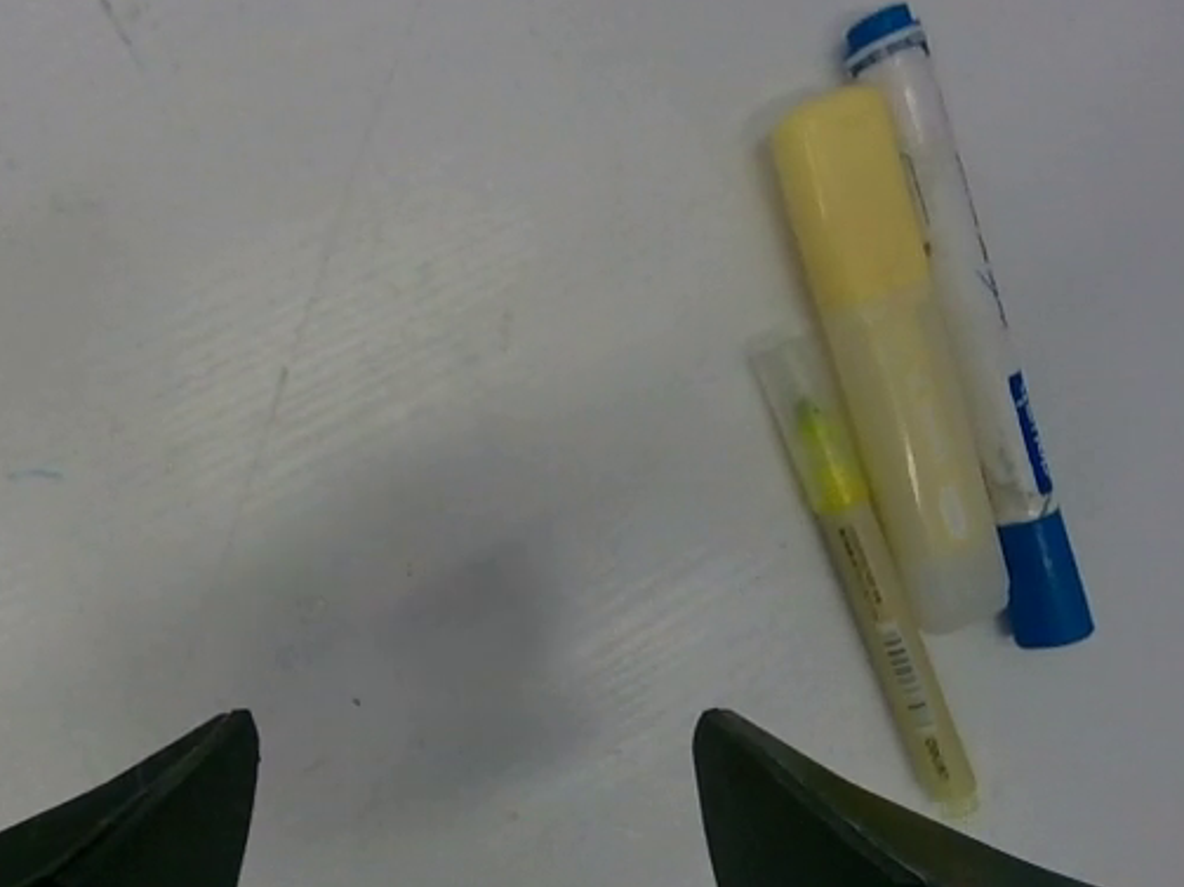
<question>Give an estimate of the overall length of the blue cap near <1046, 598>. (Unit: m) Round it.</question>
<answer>0.03 meters</answer>
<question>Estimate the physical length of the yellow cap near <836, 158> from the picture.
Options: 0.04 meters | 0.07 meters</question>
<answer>0.04 meters</answer>
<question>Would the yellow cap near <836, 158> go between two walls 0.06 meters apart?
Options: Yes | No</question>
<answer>Yes</answer>
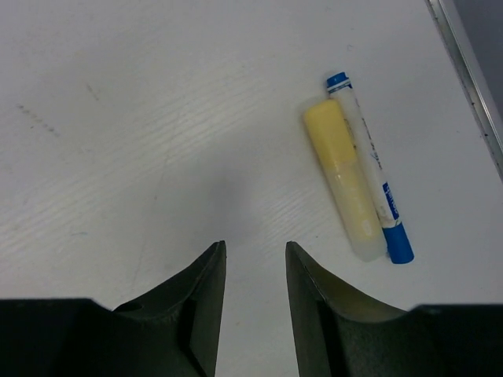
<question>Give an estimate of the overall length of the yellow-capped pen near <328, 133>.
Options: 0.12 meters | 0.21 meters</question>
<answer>0.12 meters</answer>
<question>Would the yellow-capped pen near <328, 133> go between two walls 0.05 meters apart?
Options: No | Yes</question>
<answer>Yes</answer>
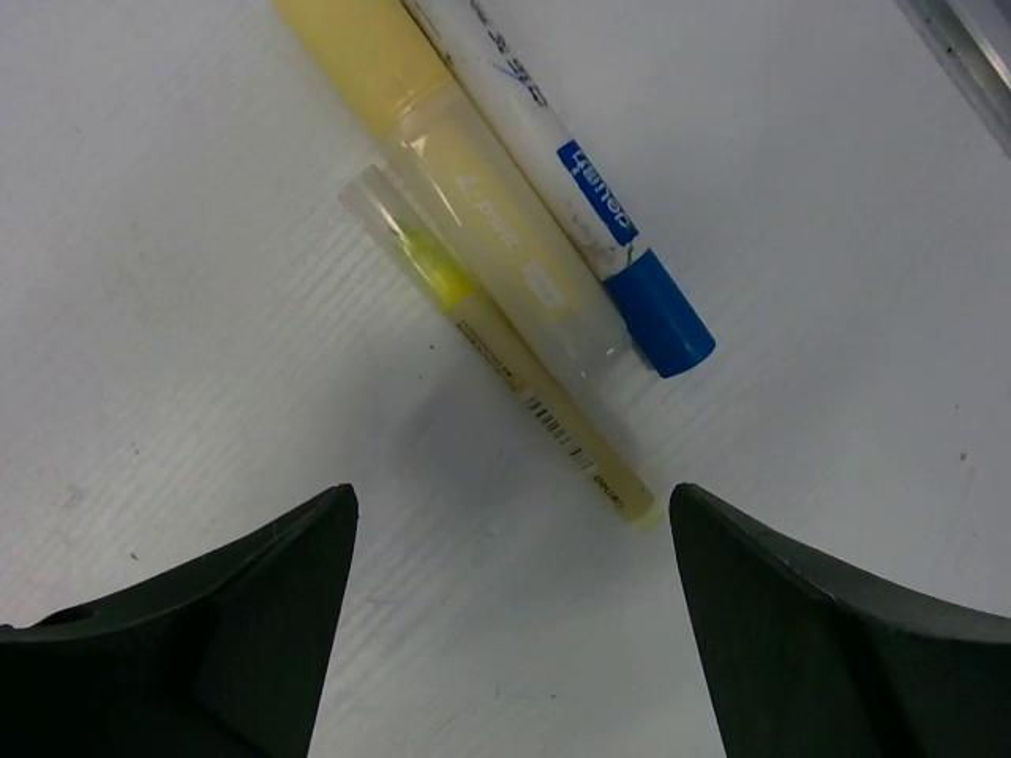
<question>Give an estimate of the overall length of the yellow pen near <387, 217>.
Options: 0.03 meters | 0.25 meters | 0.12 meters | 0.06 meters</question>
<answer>0.12 meters</answer>
